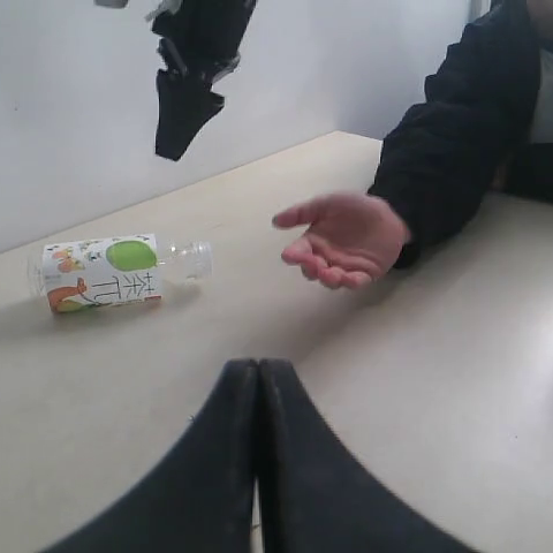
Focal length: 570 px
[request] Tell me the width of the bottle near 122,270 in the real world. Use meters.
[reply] 0.068 m.
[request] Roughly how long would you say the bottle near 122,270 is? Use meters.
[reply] 0.187 m.
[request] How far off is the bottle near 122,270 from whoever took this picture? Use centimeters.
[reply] 56.2 cm.
